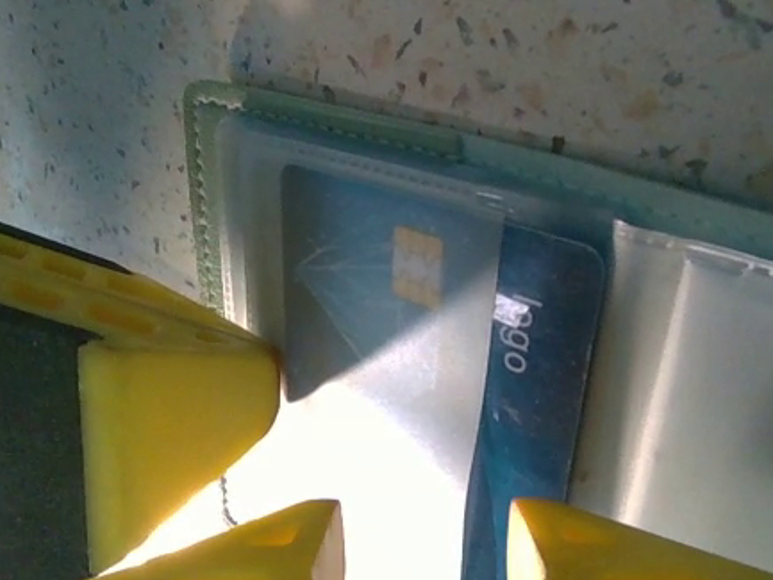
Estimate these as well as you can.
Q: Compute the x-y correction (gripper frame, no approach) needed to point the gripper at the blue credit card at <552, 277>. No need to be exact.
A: Right: 2 centimetres, up: 3 centimetres
